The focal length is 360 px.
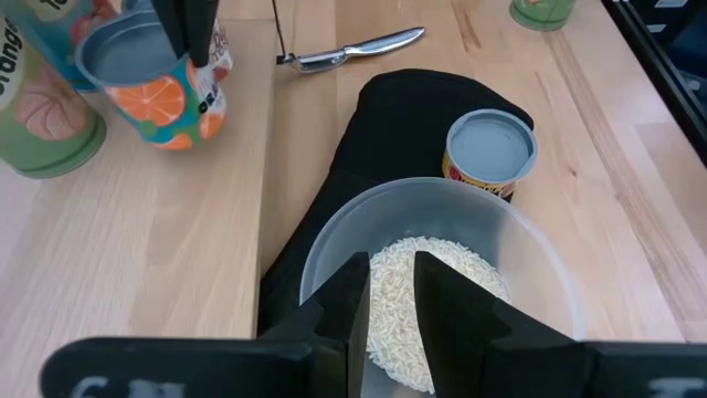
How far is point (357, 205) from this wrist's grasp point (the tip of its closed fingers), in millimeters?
121

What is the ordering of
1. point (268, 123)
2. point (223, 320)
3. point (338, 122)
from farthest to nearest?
point (338, 122), point (268, 123), point (223, 320)

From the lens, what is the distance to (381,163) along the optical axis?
0.972ft

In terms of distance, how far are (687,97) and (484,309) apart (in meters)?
0.444

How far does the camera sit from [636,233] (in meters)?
0.288

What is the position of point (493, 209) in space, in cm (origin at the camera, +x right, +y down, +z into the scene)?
(9.0, 0.4, 23.5)

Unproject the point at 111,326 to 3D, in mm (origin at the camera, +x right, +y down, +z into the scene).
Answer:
(-143, 72, 205)

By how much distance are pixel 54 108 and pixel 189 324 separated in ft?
0.542

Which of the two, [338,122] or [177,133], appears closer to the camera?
[177,133]

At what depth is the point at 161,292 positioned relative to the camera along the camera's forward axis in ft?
0.706

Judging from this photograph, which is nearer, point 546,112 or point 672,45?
point 546,112

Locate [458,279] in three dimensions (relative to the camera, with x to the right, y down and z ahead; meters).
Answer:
(0.024, 0.018, 0.085)

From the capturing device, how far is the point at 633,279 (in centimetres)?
26.9

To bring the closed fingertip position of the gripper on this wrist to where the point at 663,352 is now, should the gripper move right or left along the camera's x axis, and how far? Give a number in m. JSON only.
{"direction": "right", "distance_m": 0.020}

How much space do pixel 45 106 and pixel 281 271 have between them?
182 mm

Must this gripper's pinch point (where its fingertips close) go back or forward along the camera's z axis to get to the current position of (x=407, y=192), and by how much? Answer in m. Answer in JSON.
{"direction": "forward", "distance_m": 0.130}

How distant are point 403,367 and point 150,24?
0.266 meters

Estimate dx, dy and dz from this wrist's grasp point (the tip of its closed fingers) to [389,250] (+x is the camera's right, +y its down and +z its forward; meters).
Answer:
(0.013, 0.014, 0.141)

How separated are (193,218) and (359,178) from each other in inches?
4.97

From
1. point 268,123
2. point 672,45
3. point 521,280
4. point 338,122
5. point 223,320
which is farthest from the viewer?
point 672,45

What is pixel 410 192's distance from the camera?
0.240m

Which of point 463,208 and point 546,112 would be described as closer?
point 463,208

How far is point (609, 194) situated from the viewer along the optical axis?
305 millimetres

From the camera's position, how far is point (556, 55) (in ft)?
1.282

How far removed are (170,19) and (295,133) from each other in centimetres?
15.5

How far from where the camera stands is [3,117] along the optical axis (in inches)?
8.23

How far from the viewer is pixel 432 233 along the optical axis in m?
0.256
